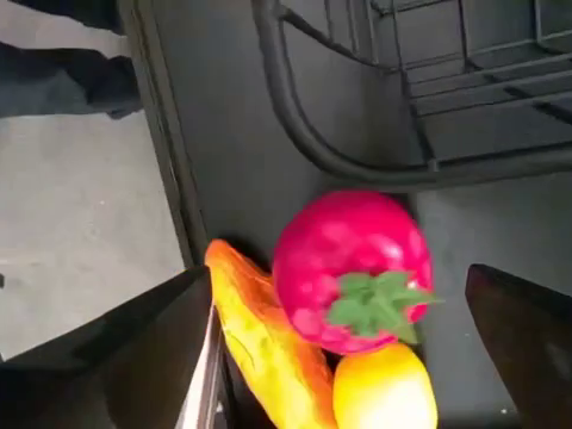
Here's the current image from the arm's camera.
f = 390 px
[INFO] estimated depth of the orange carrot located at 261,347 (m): 0.20
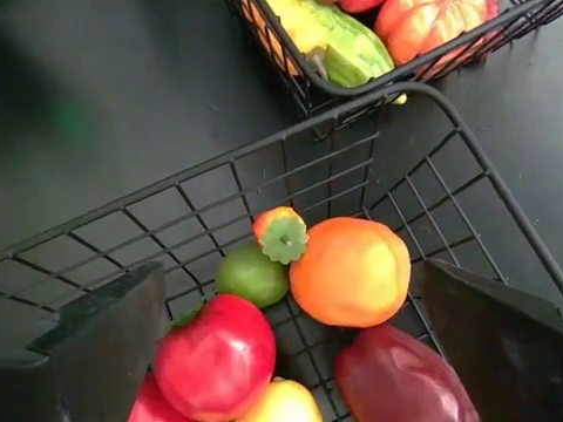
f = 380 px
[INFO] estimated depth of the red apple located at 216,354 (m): 0.20
